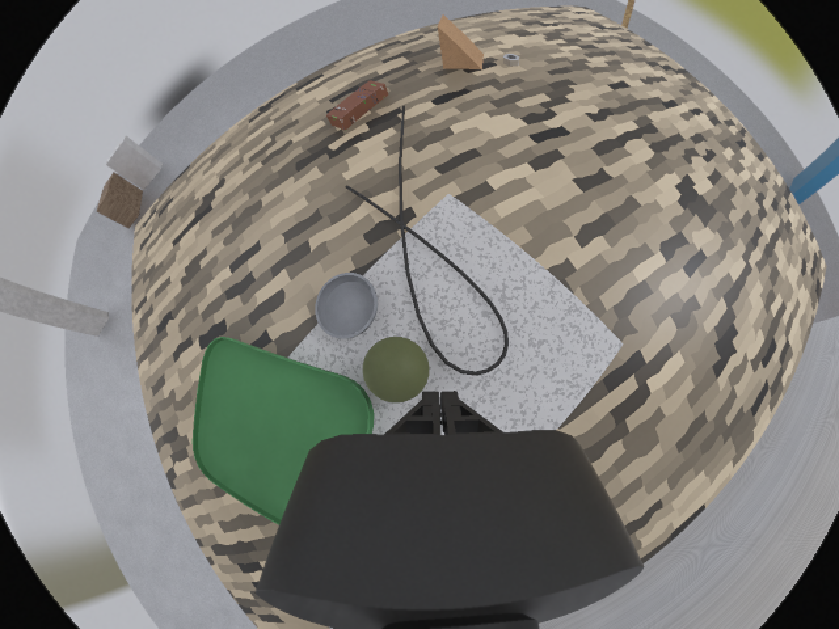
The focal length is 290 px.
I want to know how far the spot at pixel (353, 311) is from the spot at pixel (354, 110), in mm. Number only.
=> 294
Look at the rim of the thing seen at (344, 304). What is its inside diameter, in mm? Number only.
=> 62
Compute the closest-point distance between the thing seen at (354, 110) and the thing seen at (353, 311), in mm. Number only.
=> 236
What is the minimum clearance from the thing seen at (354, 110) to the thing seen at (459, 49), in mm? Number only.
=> 112
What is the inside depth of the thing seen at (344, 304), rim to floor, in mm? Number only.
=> 10
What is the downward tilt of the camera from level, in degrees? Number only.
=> 75
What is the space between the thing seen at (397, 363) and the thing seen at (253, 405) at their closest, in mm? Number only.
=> 18
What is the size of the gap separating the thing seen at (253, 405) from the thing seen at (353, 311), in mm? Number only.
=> 35
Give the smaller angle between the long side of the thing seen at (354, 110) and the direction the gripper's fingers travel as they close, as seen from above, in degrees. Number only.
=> 52
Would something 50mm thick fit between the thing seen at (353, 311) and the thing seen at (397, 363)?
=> nope
